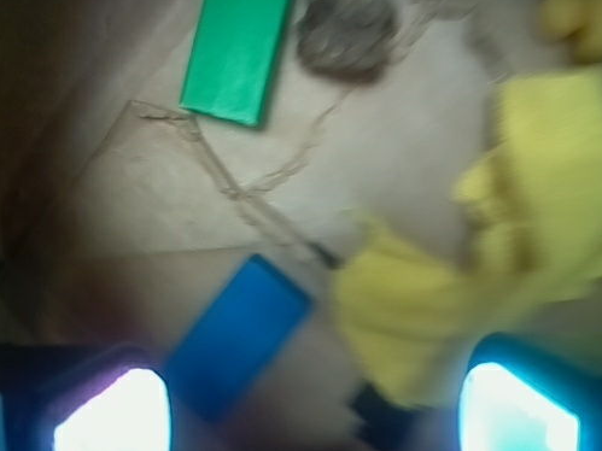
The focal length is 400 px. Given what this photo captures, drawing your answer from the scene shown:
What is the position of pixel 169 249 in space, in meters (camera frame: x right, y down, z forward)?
(-0.053, 0.009, 0.161)

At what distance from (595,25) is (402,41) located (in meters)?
0.068

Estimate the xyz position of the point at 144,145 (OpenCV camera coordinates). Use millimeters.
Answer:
(-62, -32, 157)

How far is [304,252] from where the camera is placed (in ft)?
0.526

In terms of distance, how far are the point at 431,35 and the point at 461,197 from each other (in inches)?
2.53

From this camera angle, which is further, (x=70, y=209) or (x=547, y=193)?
(x=70, y=209)

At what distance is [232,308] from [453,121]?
113 millimetres

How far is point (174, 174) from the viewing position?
0.158 metres

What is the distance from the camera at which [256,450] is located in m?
0.170

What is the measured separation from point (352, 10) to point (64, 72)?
109 mm

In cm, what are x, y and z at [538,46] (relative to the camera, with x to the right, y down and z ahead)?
(9.3, -7.0, 14.9)

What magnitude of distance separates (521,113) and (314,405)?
0.460 ft

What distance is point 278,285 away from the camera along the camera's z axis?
0.147 meters

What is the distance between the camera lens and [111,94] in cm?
15.3

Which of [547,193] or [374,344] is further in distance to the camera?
[374,344]

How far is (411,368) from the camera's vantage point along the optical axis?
0.153 meters

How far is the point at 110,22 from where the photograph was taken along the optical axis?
0.146 m

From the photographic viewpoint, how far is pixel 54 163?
155 mm

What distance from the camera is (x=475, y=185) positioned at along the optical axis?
0.512 feet

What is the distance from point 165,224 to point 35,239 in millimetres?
56
